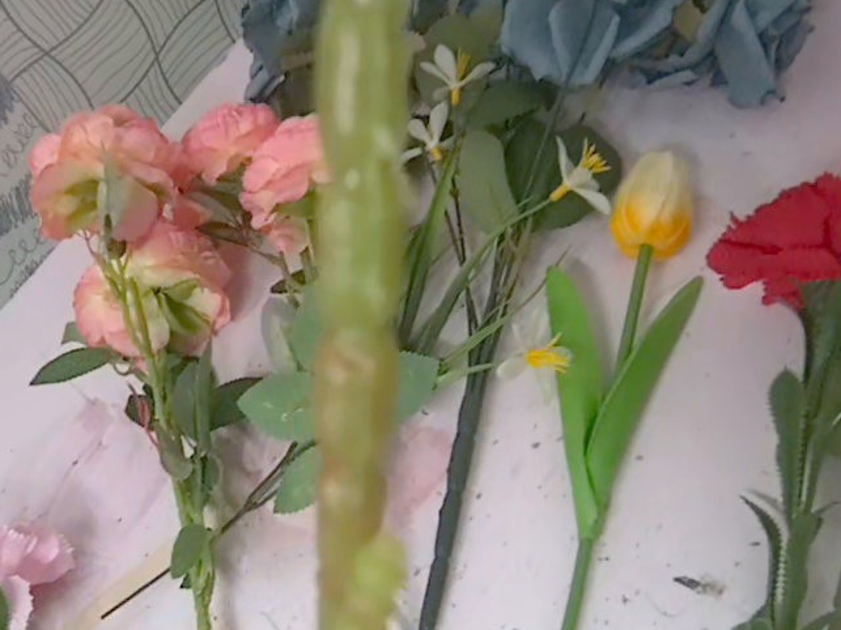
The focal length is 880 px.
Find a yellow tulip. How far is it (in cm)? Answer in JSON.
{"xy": [654, 201], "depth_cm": 35.6}
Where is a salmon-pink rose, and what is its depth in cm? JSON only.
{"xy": [174, 272], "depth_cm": 42.6}
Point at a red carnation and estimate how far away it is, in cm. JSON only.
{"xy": [837, 229], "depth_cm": 28.9}
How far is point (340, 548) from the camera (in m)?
0.061
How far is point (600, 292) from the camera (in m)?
0.380
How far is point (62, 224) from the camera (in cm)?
42.0
